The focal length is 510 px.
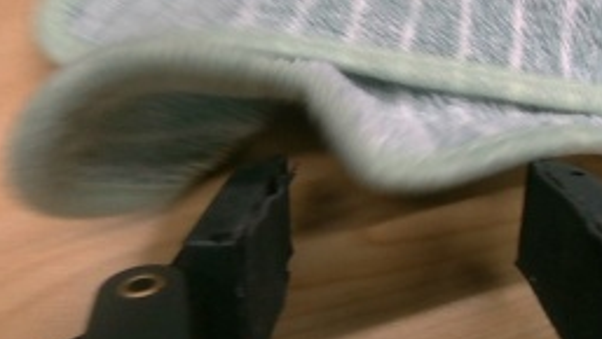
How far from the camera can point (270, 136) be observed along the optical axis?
0.499 feet

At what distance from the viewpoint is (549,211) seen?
0.268ft

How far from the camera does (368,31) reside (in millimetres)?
145

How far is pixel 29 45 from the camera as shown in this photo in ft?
0.534

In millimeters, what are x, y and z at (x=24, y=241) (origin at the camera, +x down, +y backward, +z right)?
(18, -135, -68)

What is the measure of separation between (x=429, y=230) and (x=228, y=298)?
8.4 centimetres

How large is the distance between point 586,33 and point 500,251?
69 millimetres

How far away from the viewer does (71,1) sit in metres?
0.165

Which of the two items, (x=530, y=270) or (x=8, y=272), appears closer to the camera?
(x=530, y=270)

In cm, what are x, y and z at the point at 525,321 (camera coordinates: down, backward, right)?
(3.7, -11.8, 5.5)

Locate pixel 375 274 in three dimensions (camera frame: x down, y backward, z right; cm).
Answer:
(2.7, -13.1, 2.0)

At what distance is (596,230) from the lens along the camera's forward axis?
0.068 metres

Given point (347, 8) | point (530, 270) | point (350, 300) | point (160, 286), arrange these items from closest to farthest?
point (160, 286), point (530, 270), point (350, 300), point (347, 8)

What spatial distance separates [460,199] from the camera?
13.8cm

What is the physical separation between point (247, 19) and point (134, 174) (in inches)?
2.17

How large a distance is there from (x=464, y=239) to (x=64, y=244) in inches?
4.05

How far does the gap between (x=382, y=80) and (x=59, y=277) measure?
9.6 centimetres

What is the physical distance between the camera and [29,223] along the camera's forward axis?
0.138 meters

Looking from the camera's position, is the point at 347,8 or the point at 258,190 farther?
the point at 347,8

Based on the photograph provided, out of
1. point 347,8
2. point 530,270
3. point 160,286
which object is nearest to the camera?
point 160,286

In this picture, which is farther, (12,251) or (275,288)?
(12,251)

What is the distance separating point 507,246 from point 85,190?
107 mm

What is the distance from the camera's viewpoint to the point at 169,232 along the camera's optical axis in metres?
0.135
